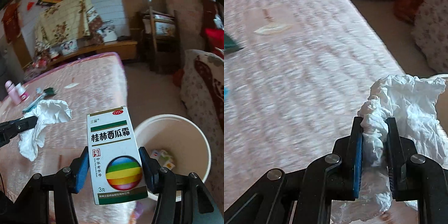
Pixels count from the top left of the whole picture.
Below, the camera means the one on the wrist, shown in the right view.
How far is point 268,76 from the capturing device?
0.831ft

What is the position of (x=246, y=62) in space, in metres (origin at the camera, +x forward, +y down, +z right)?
(0.264, -0.069, -0.143)

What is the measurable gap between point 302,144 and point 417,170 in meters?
0.155

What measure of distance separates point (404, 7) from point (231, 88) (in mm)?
1189

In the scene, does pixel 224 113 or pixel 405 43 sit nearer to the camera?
pixel 224 113

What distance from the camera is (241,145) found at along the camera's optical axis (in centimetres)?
20.1

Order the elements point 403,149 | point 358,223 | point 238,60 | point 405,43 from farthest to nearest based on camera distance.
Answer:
point 405,43, point 238,60, point 358,223, point 403,149

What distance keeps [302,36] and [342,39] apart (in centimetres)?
7.0

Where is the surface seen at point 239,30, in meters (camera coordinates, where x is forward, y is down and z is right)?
(0.305, -0.143, -0.193)

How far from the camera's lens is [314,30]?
12.27 inches

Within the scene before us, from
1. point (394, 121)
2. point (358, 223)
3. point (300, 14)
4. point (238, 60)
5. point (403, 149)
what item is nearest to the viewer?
point (403, 149)

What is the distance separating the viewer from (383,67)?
275 mm

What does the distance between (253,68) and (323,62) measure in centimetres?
10.9

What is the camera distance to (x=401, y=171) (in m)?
0.073

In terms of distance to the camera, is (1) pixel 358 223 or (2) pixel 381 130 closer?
(2) pixel 381 130

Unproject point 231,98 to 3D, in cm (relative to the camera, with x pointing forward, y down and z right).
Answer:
(23.1, -1.2, -14.5)

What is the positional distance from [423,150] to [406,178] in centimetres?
4.8

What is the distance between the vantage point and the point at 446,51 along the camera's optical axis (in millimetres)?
708

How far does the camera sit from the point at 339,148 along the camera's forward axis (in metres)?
0.094

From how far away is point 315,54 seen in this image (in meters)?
0.281

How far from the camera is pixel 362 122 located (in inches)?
4.39

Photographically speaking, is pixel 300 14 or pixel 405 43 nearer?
pixel 300 14

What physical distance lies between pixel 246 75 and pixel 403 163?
0.815 ft
